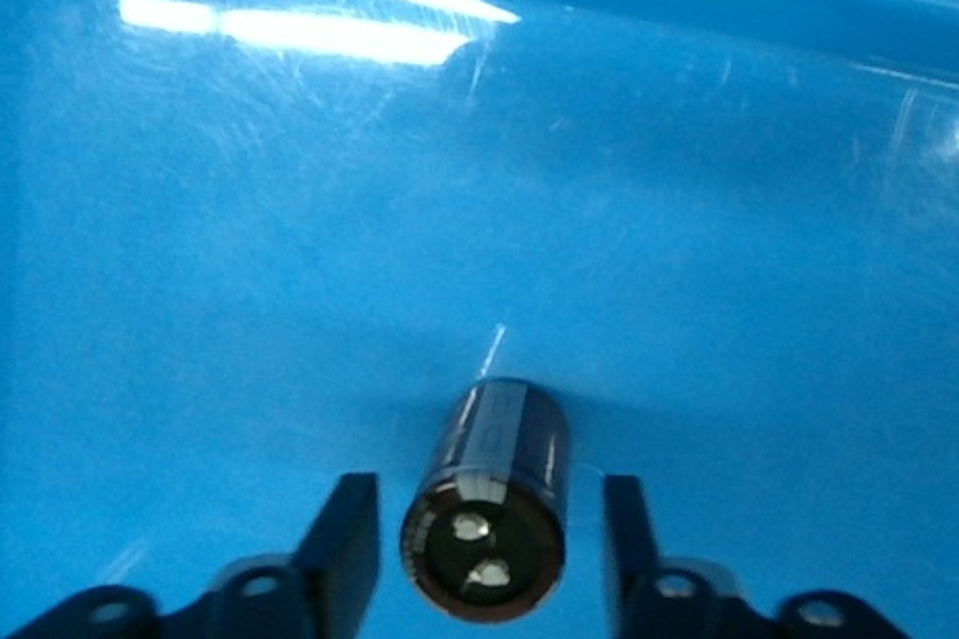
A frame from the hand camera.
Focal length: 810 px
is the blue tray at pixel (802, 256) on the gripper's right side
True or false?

true

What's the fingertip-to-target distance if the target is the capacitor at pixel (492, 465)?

The capacitor at pixel (492, 465) is 3.0 cm away.

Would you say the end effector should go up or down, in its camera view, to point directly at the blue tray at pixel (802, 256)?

Up, in its own frame.

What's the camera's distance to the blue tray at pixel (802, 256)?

Roughly 17.4 cm from the viewpoint.

